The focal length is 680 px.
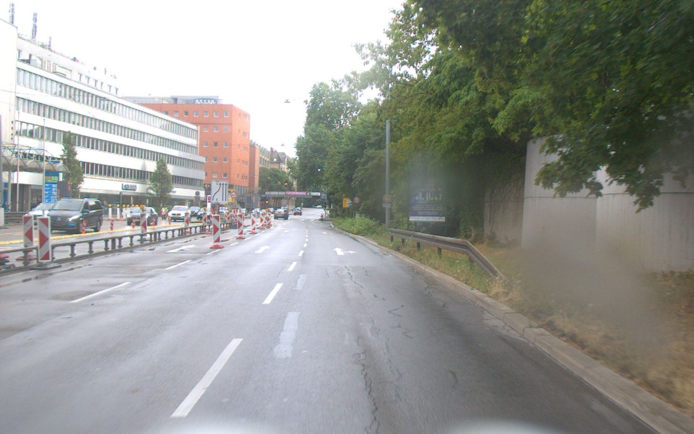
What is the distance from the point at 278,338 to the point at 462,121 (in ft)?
49.9

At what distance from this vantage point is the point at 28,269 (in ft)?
53.9

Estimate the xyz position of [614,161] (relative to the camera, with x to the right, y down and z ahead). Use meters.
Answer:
(4.09, -0.81, 10.22)

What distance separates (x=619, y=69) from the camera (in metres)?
9.45

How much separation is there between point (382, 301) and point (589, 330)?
4.22 metres

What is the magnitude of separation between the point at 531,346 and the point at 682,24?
4015mm

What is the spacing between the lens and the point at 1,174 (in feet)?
51.3

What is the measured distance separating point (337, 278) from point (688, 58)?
360 inches

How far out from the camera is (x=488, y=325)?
910 cm

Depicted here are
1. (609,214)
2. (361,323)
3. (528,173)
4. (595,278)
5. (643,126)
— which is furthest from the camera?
(528,173)

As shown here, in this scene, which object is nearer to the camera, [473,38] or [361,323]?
[361,323]

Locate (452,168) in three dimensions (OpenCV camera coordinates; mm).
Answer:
(3741, -1621, 23809)

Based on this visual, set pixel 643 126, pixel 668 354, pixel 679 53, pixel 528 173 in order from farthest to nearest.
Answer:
pixel 528 173, pixel 643 126, pixel 679 53, pixel 668 354

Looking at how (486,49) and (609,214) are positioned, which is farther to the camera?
(609,214)

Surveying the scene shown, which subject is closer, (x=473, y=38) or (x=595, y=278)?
(x=473, y=38)

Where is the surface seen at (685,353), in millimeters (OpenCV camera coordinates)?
(3305, 1266, 6526)

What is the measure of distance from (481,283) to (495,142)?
10253 mm

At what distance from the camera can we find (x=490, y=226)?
22364 mm

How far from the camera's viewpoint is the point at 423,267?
60.0 feet

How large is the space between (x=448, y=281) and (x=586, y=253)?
3737mm

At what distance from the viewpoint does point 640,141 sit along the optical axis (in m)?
9.47

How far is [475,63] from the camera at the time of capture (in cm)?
1053

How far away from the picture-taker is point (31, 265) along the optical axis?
17070 millimetres
